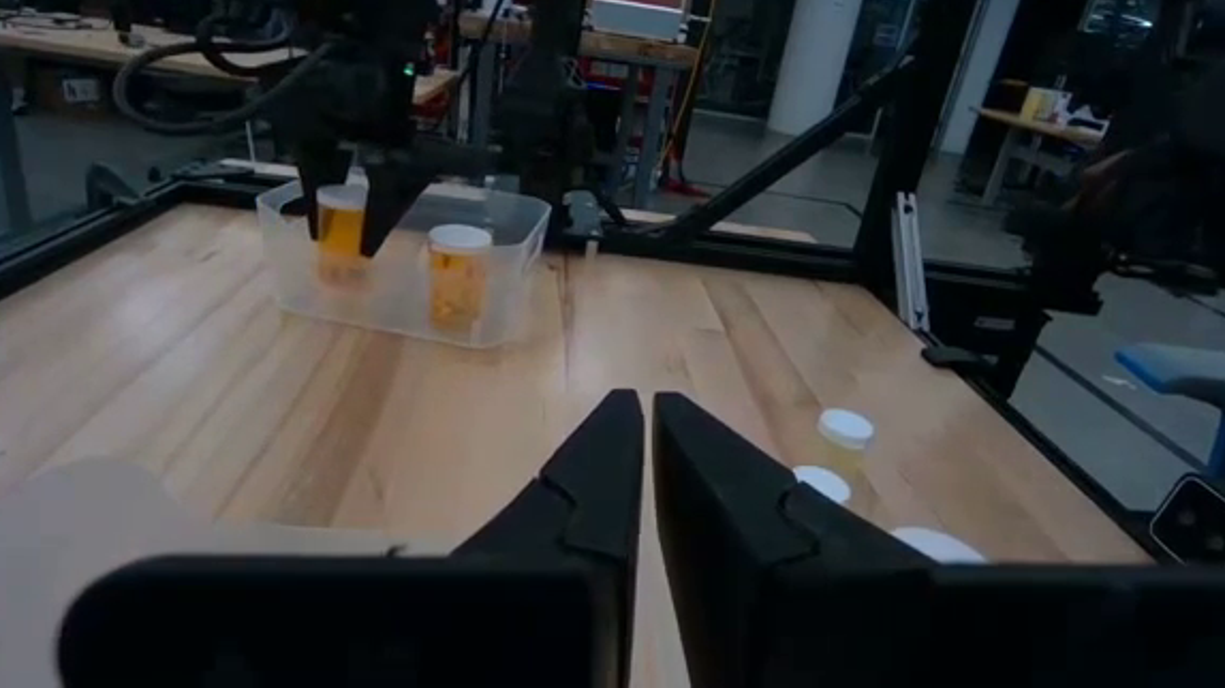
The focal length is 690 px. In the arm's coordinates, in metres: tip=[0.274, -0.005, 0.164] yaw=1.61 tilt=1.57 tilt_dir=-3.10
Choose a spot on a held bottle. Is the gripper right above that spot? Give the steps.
Held bottle: pixel (340, 223)
Spot straight below the gripper: below the picture
Gap right in the picture ≈ -0.184 m
Gap up in the picture ≈ 0.393 m
Picture right, in the arm's axes = (cos(yaw), sin(yaw)) = (cos(1.61), sin(1.61)) = (-0.039, 0.999)
Picture up, in the arm's axes = (-sin(yaw), cos(yaw)) = (-0.999, -0.039)
Move = gap right * picture right + gap up * picture up = -0.184 * (-0.039, 0.999) + 0.393 * (-0.999, -0.039) = (-0.385, -0.199) m
Goal = tip + move = (0.274, -0.005) + (-0.385, -0.199) = (-0.111, -0.204) m
Distance to move = sqrt((-0.385)^2 + (-0.199)^2) = 0.433 m
Lined up (within 0.02 m)? 0.433 >= 0.02, so no
